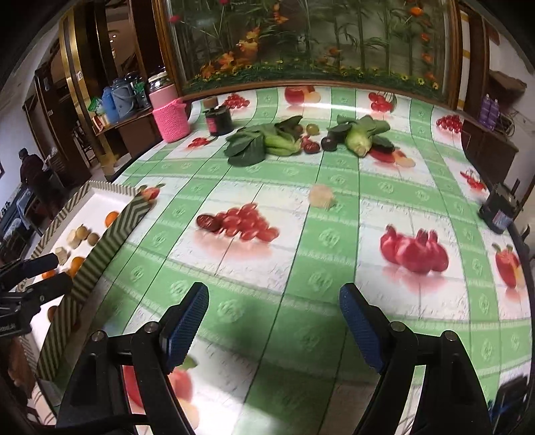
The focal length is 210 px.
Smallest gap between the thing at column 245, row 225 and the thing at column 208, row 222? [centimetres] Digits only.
2.2
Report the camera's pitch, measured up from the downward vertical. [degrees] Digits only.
45
